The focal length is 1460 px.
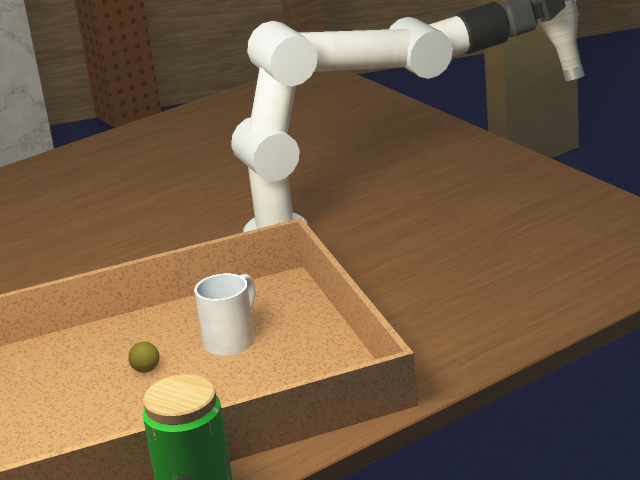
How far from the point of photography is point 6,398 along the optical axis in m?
1.854

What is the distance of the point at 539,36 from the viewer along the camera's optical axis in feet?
12.840

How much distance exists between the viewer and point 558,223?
212.4 cm

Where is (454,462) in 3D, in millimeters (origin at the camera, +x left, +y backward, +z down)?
(-269, -2923, 445)

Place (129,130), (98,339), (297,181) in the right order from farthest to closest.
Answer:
(129,130), (297,181), (98,339)

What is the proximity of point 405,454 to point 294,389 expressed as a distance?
1323 mm

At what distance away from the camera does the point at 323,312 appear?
6.439ft

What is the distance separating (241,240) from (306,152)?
0.436 metres

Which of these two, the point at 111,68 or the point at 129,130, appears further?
the point at 111,68

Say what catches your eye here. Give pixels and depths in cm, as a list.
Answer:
- ball (143, 357): 185.0 cm
- bottle (565, 39): 219.5 cm

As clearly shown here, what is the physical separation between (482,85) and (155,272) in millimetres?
2776

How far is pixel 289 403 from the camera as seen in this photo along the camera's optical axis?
1.687 m

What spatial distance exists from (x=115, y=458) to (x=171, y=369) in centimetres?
25.4

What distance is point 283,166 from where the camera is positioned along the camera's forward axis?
2055mm

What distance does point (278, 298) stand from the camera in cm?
200.8

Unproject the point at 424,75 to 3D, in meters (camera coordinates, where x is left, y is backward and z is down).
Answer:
(-0.152, -2.130, -0.239)

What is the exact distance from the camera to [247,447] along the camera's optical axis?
1693 mm

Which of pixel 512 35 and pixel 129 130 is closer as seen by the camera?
pixel 512 35
